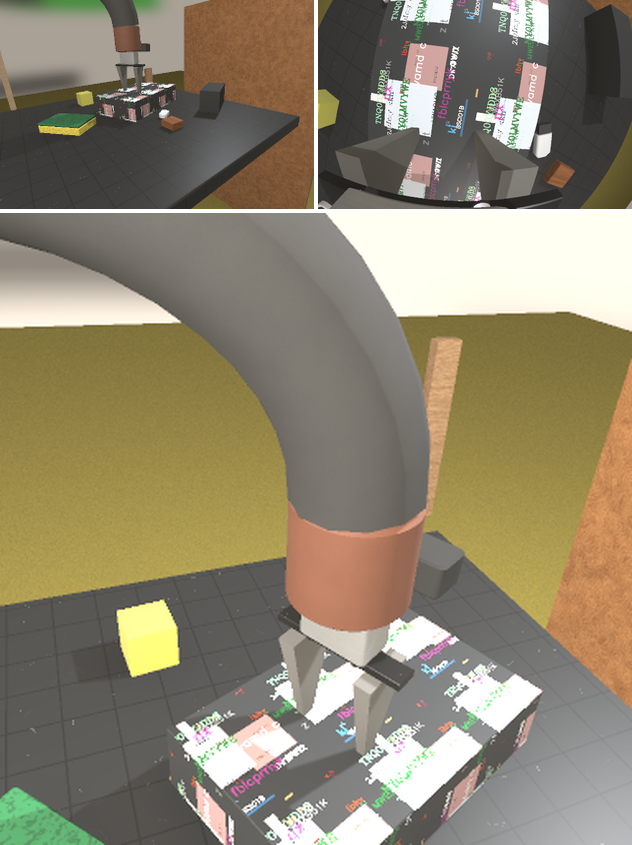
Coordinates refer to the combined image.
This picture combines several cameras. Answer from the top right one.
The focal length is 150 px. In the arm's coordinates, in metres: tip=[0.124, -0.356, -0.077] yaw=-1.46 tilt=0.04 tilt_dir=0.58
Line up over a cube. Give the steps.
Cube: pixel (320, 107)
Where the gripper would land: (446, 134)
Gap right in the picture ≈ -0.181 m
Gap up in the picture ≈ 0.006 m
Picture right, in the arm's axes = (cos(yaw), sin(yaw)) = (cos(-1.46), sin(-1.46)) = (0.111, -0.994)
Picture up, in the arm's axes = (-sin(yaw), cos(yaw)) = (0.994, 0.111)
Move = gap right · picture right + gap up · picture up = -0.181 · (0.111, -0.994) + 0.006 · (0.994, 0.111) = (-0.014, 0.181) m
New position = tip + move = (0.124, -0.356) + (-0.014, 0.181) = (0.110, -0.175) m
Distance to move = √((-0.014)² + 0.181²) = 0.182 m
Already lined up (within 0.02 m)? 0.182 ≥ 0.02, so no
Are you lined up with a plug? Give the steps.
Plug: pixel (542, 140)
Where the gripper would land: (446, 134)
Gap right in the picture ≈ 0.114 m
Gap up in the picture ≈ -0.026 m
Picture right, in the arm's axes = (cos(yaw), sin(yaw)) = (cos(-1.46), sin(-1.46)) = (0.111, -0.994)
Picture up, in the arm's axes = (-sin(yaw), cos(yaw)) = (0.994, 0.111)
Move = gap right · picture right + gap up · picture up = 0.114 · (0.111, -0.994) + (-0.026) · (0.994, 0.111) = (-0.013, -0.116) m
New position = tip + move = (0.124, -0.356) + (-0.013, -0.116) = (0.111, -0.472) m
Distance to move = √((-0.013)² + (-0.116)²) = 0.117 m
Lined up (within 0.02 m)? 0.117 ≥ 0.02, so no
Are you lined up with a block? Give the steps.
Block: pixel (558, 174)
Where the gripper would land: (446, 134)
Gap right in the picture ≈ 0.154 m
Gap up in the picture ≈ -0.083 m
Picture right, in the arm's axes = (cos(yaw), sin(yaw)) = (cos(-1.46), sin(-1.46)) = (0.111, -0.994)
Picture up, in the arm's axes = (-sin(yaw), cos(yaw)) = (0.994, 0.111)
Move = gap right · picture right + gap up · picture up = 0.154 · (0.111, -0.994) + (-0.083) · (0.994, 0.111) = (-0.065, -0.162) m
New position = tip + move = (0.124, -0.356) + (-0.065, -0.162) = (0.059, -0.518) m
Distance to move = √((-0.065)² + (-0.162)²) = 0.175 m
Lined up (within 0.02 m)? 0.175 ≥ 0.02, so no
